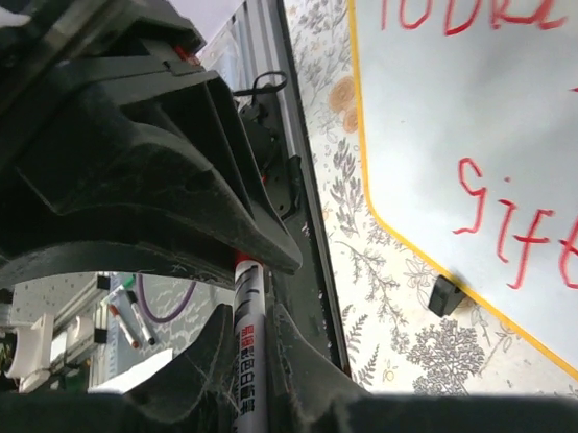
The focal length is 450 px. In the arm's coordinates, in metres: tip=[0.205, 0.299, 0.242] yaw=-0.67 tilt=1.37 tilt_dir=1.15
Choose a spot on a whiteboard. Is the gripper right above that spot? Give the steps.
Whiteboard: at (527, 93)
Going straight down, the gripper lands at: (251, 310)
Error right in the image ≈ 0.069 m
Error up in the image ≈ 0.102 m
Image right, in the arm's axes = (cos(yaw), sin(yaw)) = (cos(-0.67), sin(-0.67)) = (0.784, -0.621)
Image up, in the arm's axes = (-sin(yaw), cos(yaw)) = (0.621, 0.784)
Move = error right * image right + error up * image up = 0.069 * (0.784, -0.621) + 0.102 * (0.621, 0.784) = (0.117, 0.037) m
Goal = tip + move = (0.205, 0.299) + (0.117, 0.037) = (0.322, 0.336) m
Distance to move = sqrt(0.117^2 + 0.037^2) = 0.123 m
Lined up (within 0.02 m)? 0.123 >= 0.02, so no
